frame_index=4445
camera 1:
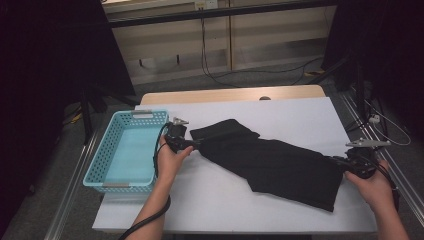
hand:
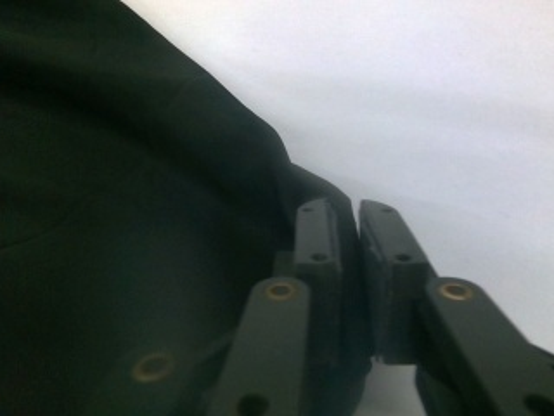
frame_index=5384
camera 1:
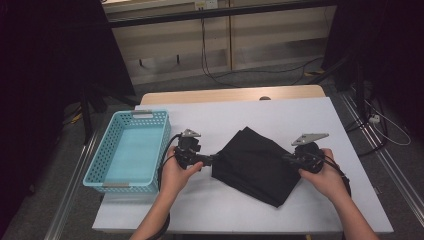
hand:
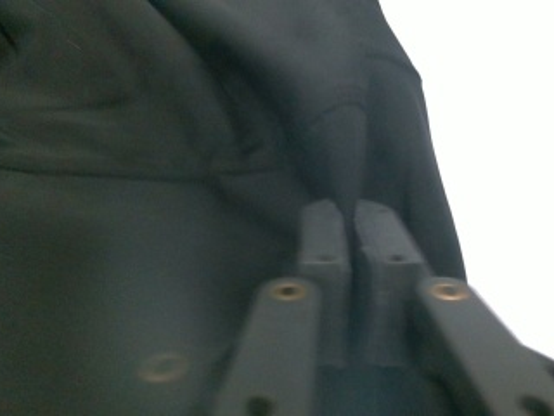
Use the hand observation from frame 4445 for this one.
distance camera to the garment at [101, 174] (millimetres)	170
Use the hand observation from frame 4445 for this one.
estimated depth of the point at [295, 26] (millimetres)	173
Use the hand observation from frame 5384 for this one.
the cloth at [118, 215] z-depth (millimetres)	172
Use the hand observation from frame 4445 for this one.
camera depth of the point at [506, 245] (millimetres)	120
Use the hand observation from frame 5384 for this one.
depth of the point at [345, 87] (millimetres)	152
